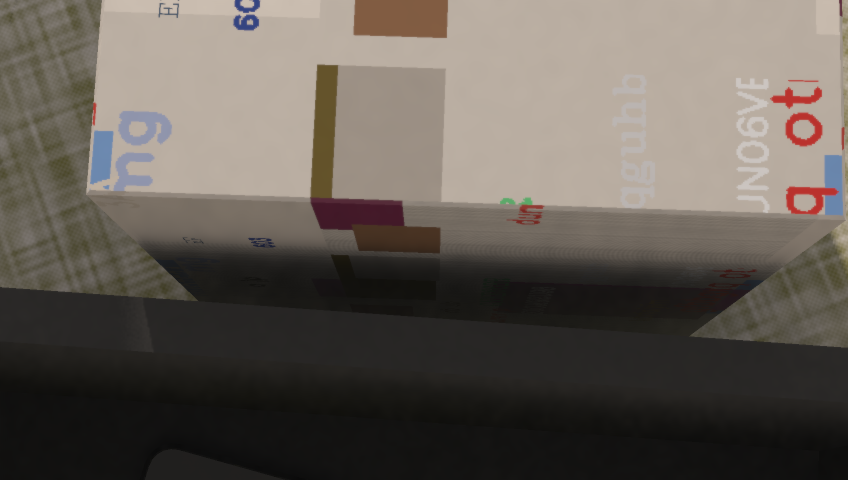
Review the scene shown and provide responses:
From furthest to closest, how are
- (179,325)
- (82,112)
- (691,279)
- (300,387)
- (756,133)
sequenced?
(82,112), (300,387), (691,279), (179,325), (756,133)

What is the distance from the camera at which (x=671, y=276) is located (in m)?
0.364

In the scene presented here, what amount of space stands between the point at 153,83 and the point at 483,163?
68mm

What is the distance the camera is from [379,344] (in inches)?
13.08

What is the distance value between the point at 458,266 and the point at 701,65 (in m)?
0.089

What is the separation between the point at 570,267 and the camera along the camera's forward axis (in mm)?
357

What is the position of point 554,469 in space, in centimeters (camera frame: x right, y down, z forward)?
(4.3, 7.6, 49.2)

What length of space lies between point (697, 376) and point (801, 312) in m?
0.186

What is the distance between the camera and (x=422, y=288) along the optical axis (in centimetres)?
39.7

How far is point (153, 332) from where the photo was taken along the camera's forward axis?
1.092 feet

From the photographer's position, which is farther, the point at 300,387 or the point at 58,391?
the point at 58,391

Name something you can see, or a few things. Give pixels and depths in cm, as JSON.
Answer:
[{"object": "box", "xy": [473, 152], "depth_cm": 29.5}]

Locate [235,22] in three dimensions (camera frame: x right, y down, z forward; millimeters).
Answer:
(-38, -44, 301)

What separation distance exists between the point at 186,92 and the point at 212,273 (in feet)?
0.313

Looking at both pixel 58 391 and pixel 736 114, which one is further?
pixel 58 391

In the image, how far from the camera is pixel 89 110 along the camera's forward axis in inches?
20.44

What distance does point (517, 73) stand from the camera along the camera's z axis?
29.8 centimetres

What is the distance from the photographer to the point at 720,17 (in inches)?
11.81
